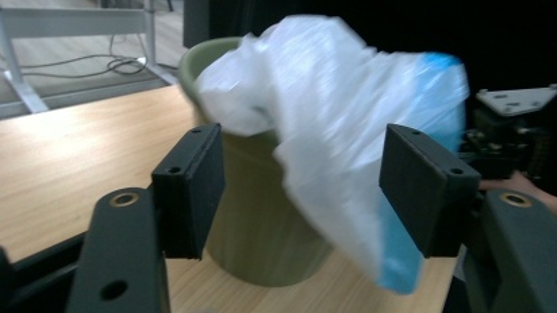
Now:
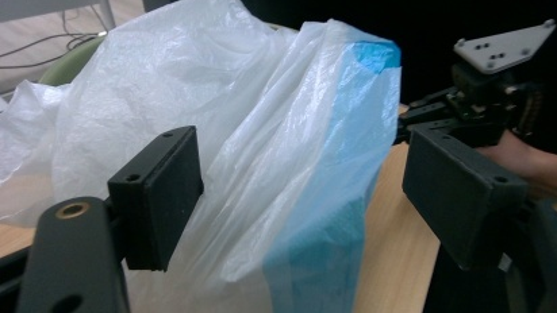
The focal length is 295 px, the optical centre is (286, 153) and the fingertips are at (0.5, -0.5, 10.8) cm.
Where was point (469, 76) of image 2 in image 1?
[490, 118]
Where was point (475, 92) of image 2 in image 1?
[494, 130]
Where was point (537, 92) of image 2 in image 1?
[545, 137]
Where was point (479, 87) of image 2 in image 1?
[497, 126]
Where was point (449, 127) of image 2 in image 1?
[469, 158]
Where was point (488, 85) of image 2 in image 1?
[505, 126]
